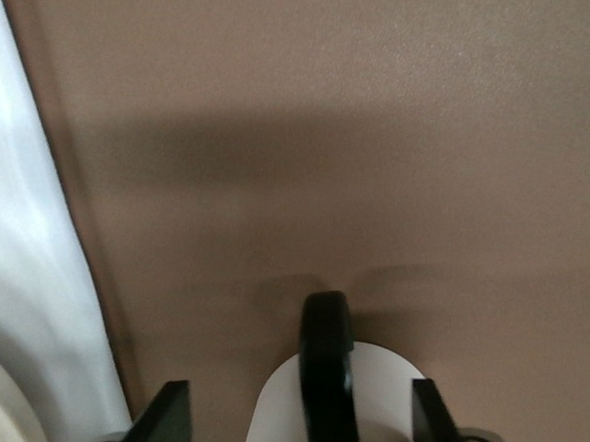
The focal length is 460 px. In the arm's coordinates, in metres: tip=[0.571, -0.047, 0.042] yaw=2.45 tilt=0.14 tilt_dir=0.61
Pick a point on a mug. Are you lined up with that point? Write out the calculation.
Mug: at (386, 416)
Where the gripper would land: (300, 394)
Error right in the picture ≈ 0.031 m
Error up in the picture ≈ -0.002 m
Picture right, in the arm's axes = (cos(yaw), sin(yaw)) = (cos(2.45), sin(2.45)) = (-0.770, 0.638)
Picture up, in the arm's axes = (-sin(yaw), cos(yaw)) = (-0.638, -0.770)
Move = error right × picture right + error up × picture up = 0.031 × (-0.770, 0.638) + (-0.002) × (-0.638, -0.770) = (-0.023, 0.021) m
New position = tip + move = (0.571, -0.047) + (-0.023, 0.021) = (0.548, -0.026) m
Length of the move = √((-0.023)² + 0.021²) = 0.031 m
Lined up (within 0.02 m)? 0.031 ≥ 0.02, so no
